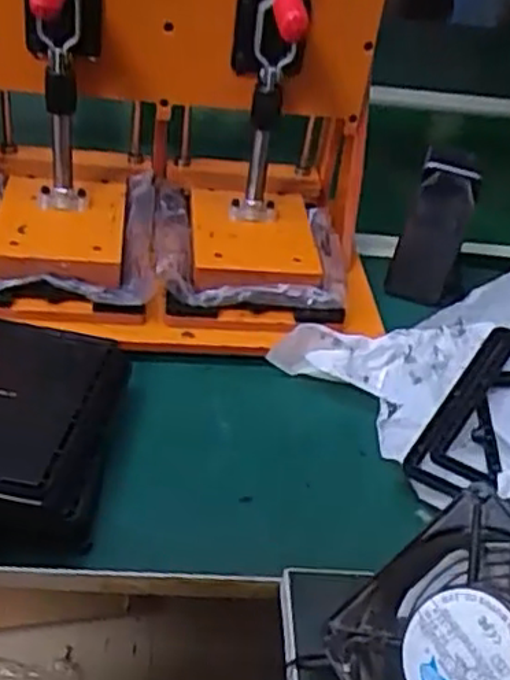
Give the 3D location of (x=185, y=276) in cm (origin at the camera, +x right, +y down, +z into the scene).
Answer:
(-5.4, -4.9, 63.3)

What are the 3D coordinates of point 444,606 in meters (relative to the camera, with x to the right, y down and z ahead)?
(0.089, 0.125, 0.374)

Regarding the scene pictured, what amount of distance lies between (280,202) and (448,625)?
0.447 meters

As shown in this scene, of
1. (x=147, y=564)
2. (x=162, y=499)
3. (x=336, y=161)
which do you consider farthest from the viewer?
(x=336, y=161)

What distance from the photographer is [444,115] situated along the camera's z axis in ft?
4.141

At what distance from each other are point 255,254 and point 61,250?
0.514ft

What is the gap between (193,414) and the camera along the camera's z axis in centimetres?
59.5

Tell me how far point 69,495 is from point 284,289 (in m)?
0.255

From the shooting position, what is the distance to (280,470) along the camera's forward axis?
1.847 feet

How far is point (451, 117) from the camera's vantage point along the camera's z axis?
126.6 centimetres

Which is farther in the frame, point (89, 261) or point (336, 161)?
point (336, 161)

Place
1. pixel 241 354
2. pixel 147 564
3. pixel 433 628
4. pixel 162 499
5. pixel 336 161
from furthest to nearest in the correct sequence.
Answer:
pixel 336 161 → pixel 241 354 → pixel 162 499 → pixel 147 564 → pixel 433 628

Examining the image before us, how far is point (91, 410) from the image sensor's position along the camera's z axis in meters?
0.526

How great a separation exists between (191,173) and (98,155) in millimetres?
90

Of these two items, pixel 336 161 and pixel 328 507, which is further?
pixel 336 161

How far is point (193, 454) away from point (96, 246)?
19.2 centimetres

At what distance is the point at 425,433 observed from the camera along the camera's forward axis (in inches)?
22.46

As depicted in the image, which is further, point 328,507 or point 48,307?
point 48,307

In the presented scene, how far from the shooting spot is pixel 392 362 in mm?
636

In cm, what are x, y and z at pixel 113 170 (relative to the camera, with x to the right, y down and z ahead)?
(-13.1, -15.5, 75.0)

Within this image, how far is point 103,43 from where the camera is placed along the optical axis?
25.55 inches

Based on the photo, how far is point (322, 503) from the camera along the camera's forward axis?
53.9 centimetres

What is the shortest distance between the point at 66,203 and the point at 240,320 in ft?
0.585
